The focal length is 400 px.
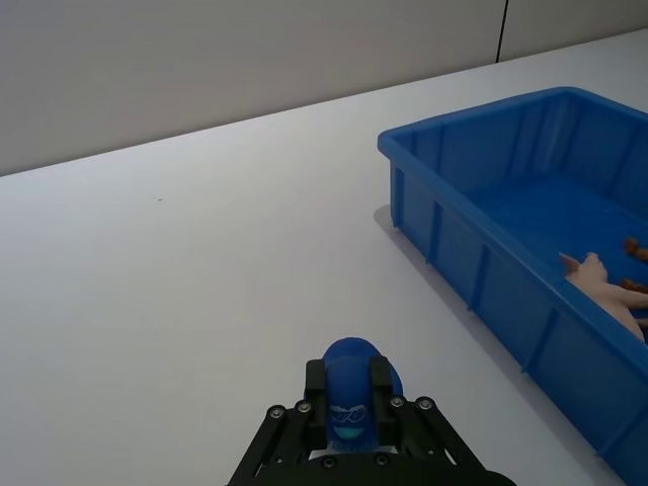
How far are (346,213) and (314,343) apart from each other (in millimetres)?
121

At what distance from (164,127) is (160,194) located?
12.9 centimetres

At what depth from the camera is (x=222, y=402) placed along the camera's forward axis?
0.200 m

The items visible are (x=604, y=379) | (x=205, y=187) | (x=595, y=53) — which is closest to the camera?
(x=604, y=379)

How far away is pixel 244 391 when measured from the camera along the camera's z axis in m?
0.204

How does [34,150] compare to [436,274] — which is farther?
[34,150]

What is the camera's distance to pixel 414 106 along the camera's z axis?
47.2 cm

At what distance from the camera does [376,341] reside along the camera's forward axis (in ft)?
0.738

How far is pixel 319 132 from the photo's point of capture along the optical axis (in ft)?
1.407

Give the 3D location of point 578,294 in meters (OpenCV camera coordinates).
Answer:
(0.099, 0.022, 0.155)

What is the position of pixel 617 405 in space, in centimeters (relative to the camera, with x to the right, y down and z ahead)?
(11.3, 6.5, 15.3)

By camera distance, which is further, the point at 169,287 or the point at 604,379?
the point at 169,287

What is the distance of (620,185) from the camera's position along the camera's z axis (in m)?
0.287

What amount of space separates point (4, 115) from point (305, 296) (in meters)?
0.343

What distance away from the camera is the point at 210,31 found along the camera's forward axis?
40.1 cm

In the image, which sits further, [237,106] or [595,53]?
[595,53]

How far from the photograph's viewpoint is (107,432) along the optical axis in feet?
0.623

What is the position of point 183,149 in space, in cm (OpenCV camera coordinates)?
(-14.6, -9.0, 41.0)

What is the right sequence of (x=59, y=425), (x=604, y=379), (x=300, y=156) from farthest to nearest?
(x=300, y=156) → (x=59, y=425) → (x=604, y=379)

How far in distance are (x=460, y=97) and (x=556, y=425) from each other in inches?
15.78

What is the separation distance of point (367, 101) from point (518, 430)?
0.401m

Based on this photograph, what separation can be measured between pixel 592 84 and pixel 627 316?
42.6 centimetres

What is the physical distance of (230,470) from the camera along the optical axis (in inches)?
6.96
